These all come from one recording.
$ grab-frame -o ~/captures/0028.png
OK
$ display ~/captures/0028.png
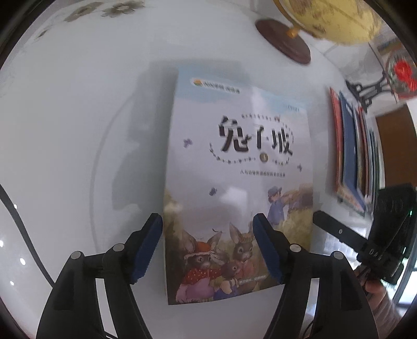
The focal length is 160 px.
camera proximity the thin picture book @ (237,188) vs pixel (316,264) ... pixel (316,264)
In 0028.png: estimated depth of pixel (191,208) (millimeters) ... 122
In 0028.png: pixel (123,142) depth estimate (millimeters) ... 127
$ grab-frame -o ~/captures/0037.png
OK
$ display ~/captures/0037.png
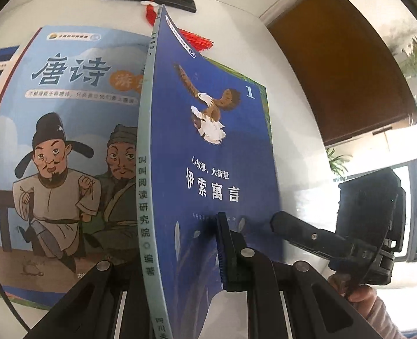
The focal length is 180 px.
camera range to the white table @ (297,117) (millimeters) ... 278
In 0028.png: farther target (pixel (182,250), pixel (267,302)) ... pixel (267,302)
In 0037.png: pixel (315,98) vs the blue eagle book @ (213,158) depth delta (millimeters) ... 192
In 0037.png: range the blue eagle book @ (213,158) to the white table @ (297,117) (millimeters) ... 221
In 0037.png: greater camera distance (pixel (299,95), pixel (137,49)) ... pixel (299,95)
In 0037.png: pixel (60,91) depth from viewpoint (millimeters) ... 99
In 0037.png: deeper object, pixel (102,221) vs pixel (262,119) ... pixel (262,119)
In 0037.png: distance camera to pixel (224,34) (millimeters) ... 232
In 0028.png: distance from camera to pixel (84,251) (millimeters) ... 104
